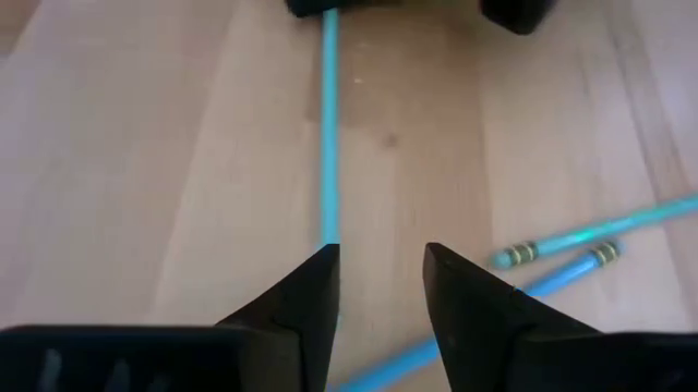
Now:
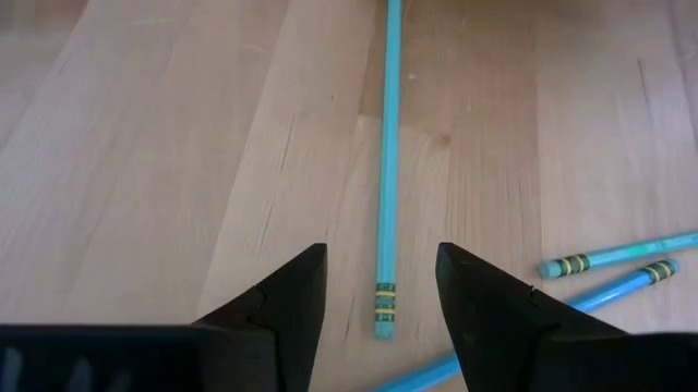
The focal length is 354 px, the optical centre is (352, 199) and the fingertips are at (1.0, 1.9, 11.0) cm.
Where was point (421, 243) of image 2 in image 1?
[370, 237]
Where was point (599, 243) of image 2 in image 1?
[547, 231]
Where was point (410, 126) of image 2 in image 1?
[355, 128]
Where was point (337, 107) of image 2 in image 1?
[283, 115]
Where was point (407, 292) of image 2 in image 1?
[357, 285]
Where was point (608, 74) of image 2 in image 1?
[551, 72]
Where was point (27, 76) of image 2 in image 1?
out of view
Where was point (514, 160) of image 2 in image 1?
[462, 156]
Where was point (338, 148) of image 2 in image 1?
[287, 153]
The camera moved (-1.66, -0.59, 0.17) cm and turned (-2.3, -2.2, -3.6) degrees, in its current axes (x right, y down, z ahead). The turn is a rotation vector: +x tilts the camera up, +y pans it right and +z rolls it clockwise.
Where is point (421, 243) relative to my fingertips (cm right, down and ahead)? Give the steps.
Match in image 1: (370, 237)
Lens distortion: small
Without the rotation = (370, 237) rotated by (2.3, 2.2, 3.6) degrees = (382, 224)
Parallax in x = 382 − 421 = -39 px
Pixels from centre = 382 − 352 = 30 px
Depth = (focal length × move right − pixels from centre × move ahead) / parallax = (354 × (-1.66) − 30 × 0.17) / (-39) = (-587.64 − 5.1) / (-39) = -592.74 / (-39) = 15.2 cm
Right of the camera = (x − centre x) × depth / focal length = (421 − 352) × 15.2 / 354 = 3.0 cm
Down from the camera = (y − centre y) × depth / focal length = (243 − 199) × 15.2 / 354 = 1.9 cm
From the fingertips = (right, down, depth) − fingertips = (3.0, 1.9, 15.2) − (1.0, 1.9, 11.0) = (2.0, 0.0, 4.2) cm
Would closing now pinch that exact spot? no
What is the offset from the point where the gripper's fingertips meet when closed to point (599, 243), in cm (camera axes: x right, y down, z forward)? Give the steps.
Match in image 1: (547, 231)
Lens distortion: small
Without the rotation = (547, 231) rotated by (2.3, 2.2, 3.6) degrees = (562, 230)
Parallax in x = 562 − 599 = -37 px
Pixels from centre = 562 − 352 = 210 px
Depth = (focal length × move right − pixels from centre × move ahead) / parallax = (354 × (-1.66) − 210 × 0.17) / (-37) = (-587.64 − 35.7) / (-37) = -623.34 / (-37) = 16.8 cm
Right of the camera = (x − centre x) × depth / focal length = (599 − 352) × 16.8 / 354 = 11.7 cm
Down from the camera = (y − centre y) × depth / focal length = (243 − 199) × 16.8 / 354 = 2.1 cm
From the fingertips = (right, down, depth) − fingertips = (11.7, 2.1, 16.8) − (1.0, 1.9, 11.0) = (10.7, 0.2, 5.8) cm
Would closing now pinch that exact spot? no
